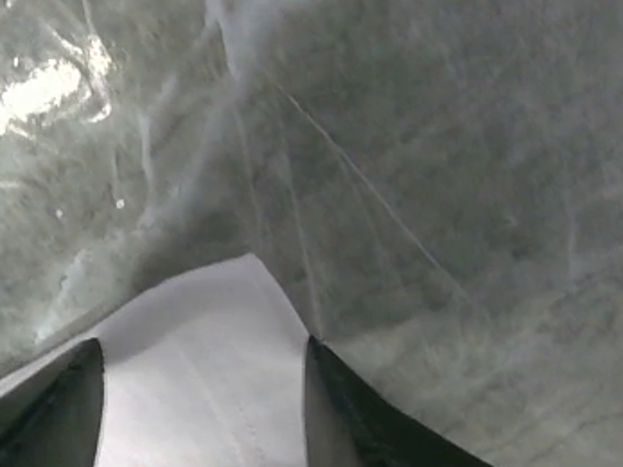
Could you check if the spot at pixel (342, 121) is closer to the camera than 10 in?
Yes.
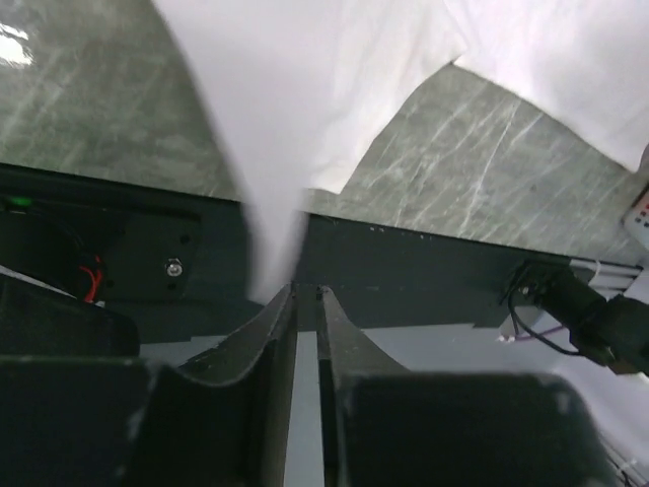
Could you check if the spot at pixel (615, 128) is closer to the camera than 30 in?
Yes.
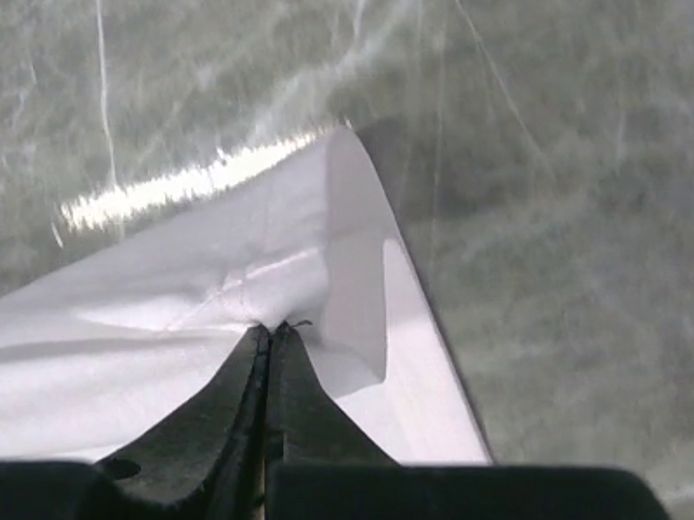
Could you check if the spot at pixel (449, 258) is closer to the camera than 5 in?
No.
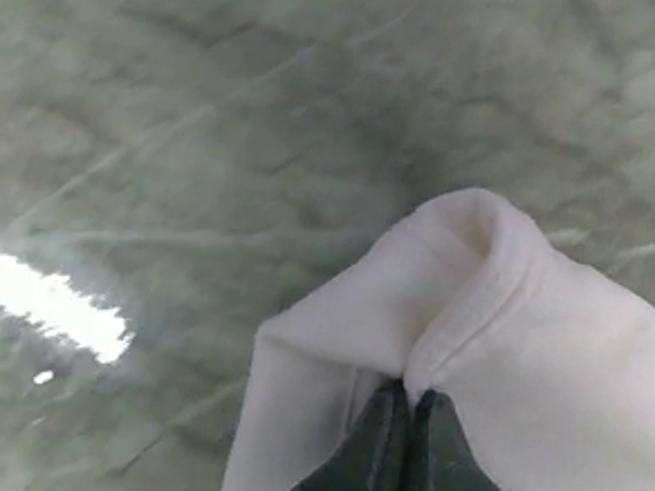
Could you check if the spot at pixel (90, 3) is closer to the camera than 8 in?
Yes.
